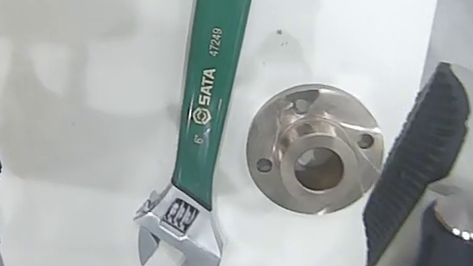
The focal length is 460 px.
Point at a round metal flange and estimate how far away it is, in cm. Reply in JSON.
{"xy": [313, 161], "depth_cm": 17.5}
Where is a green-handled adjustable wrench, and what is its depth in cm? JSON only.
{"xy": [218, 47], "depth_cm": 18.0}
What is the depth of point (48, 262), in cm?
22.8
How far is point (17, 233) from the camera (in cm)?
22.7
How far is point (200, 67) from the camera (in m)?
0.184
